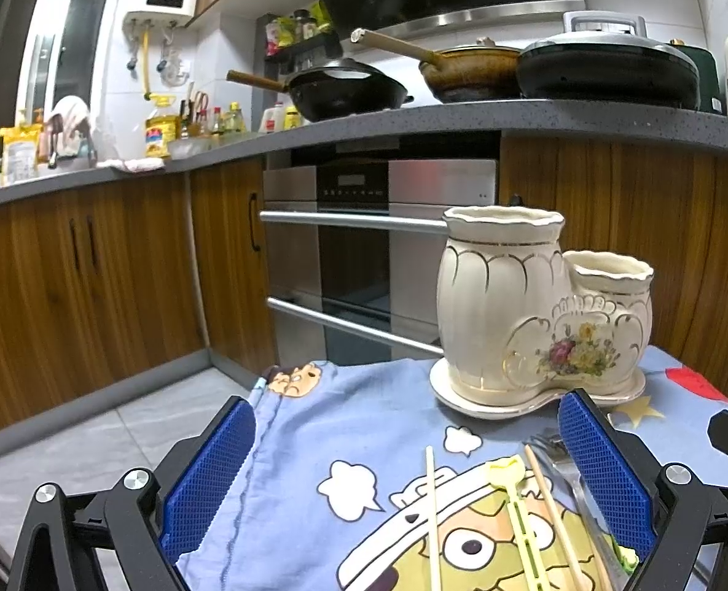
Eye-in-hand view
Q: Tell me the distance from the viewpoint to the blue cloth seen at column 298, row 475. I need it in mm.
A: Roughly 217 millimeters
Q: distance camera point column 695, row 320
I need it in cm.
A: Roughly 36.6 centimeters
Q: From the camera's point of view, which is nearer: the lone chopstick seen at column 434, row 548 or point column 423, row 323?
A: The lone chopstick seen at column 434, row 548
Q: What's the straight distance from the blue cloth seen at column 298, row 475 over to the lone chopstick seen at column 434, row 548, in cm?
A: Roughly 9.6 centimeters
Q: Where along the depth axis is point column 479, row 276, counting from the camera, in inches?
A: Roughly 8.9 inches
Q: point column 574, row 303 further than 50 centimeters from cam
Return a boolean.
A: False
